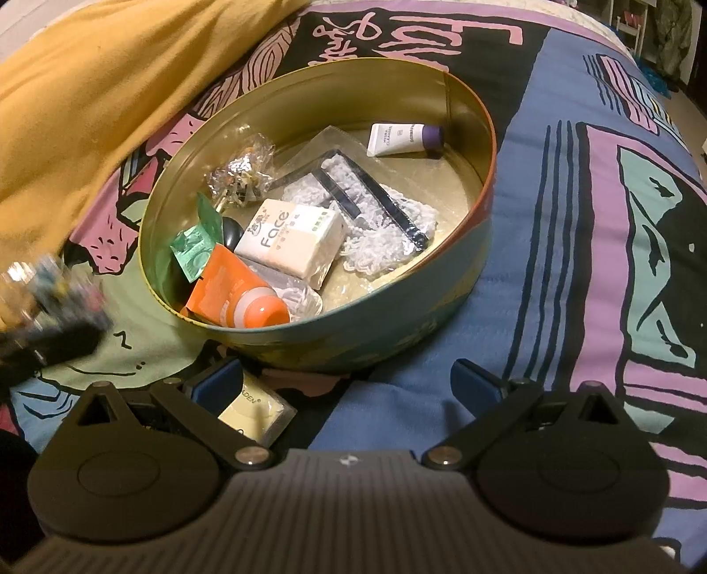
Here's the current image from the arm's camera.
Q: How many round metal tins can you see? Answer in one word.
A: One
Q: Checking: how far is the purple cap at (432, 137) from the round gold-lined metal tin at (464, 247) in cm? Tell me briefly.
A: Roughly 15.3 cm.
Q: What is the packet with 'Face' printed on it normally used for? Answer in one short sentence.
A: It most likely holds soft tissues for wiping the face.
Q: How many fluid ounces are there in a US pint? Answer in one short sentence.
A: There are 16 US fluid ounces in a US pint.
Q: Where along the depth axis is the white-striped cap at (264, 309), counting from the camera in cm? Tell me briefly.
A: Around 17.6 cm.
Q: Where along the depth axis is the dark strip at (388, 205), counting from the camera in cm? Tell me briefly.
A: Estimated at 24.5 cm.
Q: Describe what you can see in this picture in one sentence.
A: An open round tin holding small toiletries and packets sits on a colourful patterned bedspread beside a mustard-yellow cloth, with dark gripper jaws in the foreground.
